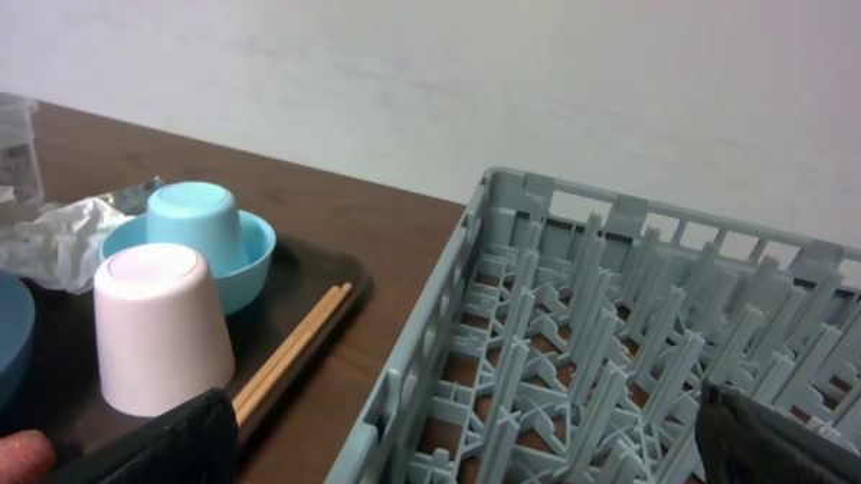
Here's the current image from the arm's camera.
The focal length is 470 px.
lateral gap from the jaws to the rack at (605,332): right by 3.9 inches
forward gap from the fingertips along the gripper's pointing direction to the rack at (605,332): 7.8 inches
